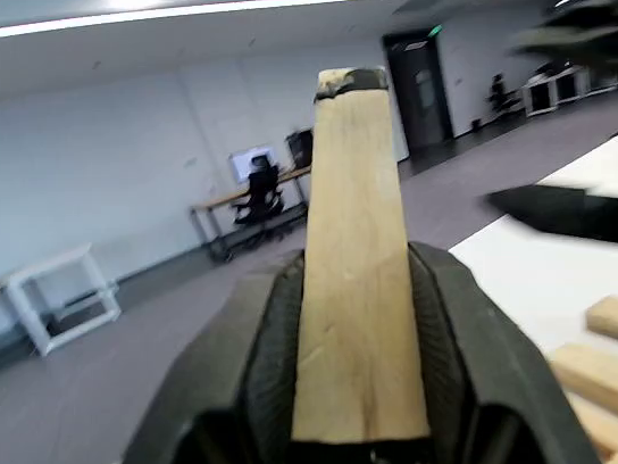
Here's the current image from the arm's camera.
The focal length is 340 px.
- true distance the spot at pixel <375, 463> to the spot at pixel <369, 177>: 7.4 centimetres
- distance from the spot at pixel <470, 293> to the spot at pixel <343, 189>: 5.1 centimetres
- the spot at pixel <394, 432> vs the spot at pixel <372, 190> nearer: The spot at pixel <394, 432>
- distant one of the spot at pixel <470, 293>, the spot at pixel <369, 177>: The spot at pixel <369, 177>
